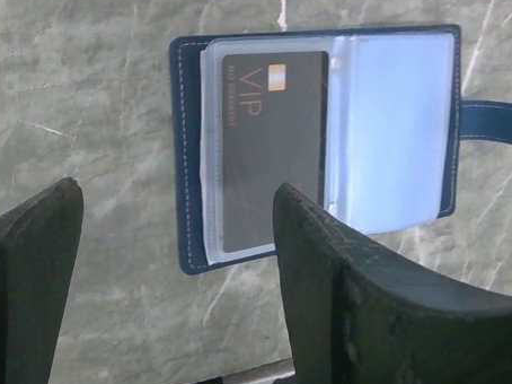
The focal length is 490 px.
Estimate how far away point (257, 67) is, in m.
0.20
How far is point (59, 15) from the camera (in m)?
0.18
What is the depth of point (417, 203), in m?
0.25
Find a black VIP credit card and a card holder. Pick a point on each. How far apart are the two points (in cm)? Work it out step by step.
Black VIP credit card: pixel (275, 83), depth ~ 20.9 cm
Card holder: pixel (398, 122), depth ~ 23.6 cm
Gap in the image plane ~ 6.6 cm
Depth gap = 23.6 - 20.9 = 2.7 cm
Straight-line distance = sqrt(gap in the image plane**2 + depth gap**2) = sqrt(6.6**2 + 2.7**2) = 7.1 cm
